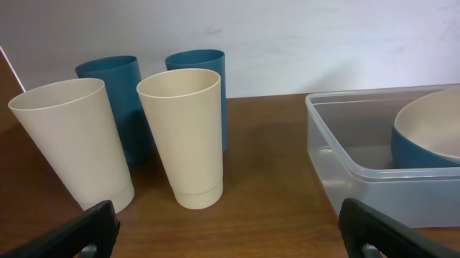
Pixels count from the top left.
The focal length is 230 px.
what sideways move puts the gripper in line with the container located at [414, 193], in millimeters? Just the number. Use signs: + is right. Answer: 179
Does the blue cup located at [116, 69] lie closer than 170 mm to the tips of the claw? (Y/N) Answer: N
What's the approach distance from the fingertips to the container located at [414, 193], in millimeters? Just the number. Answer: 103
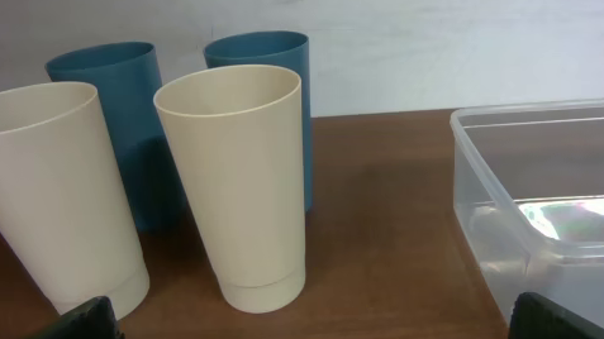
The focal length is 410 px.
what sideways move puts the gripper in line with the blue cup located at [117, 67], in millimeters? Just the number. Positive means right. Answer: -161
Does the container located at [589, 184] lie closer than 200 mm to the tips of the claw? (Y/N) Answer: N
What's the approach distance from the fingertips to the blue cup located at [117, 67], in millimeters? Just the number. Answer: 258
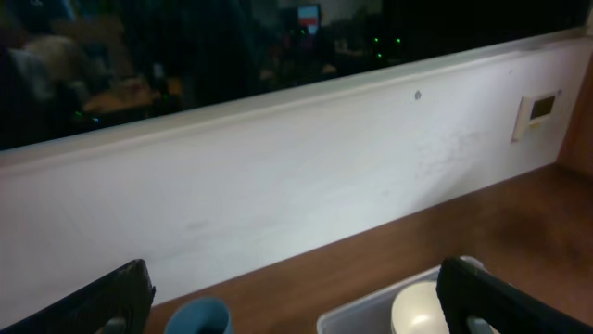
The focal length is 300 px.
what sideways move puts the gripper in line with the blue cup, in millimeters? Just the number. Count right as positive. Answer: -143
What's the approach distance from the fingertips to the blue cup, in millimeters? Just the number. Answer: 233
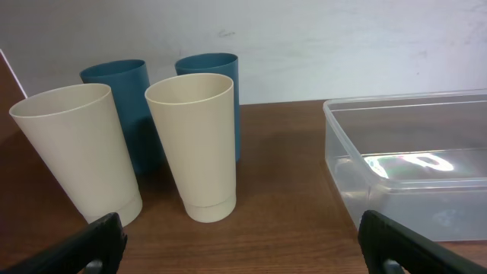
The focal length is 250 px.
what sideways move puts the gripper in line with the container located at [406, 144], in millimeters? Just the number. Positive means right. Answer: 257
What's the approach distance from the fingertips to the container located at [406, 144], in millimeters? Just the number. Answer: 274
